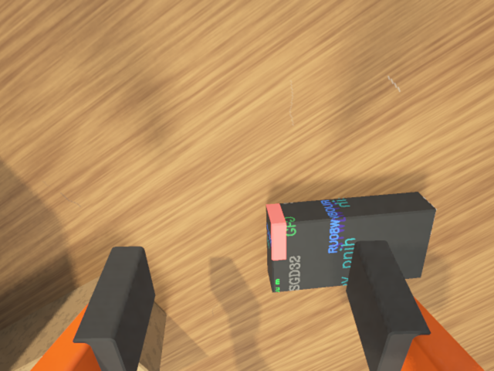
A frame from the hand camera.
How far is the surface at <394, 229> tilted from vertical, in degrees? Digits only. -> 90
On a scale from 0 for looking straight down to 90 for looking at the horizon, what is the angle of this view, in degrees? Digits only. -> 28
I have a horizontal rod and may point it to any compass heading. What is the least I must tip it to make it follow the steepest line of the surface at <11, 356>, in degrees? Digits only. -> 90
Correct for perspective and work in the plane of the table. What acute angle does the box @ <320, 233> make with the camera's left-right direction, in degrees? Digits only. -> 2
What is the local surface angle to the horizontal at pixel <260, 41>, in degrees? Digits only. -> 0
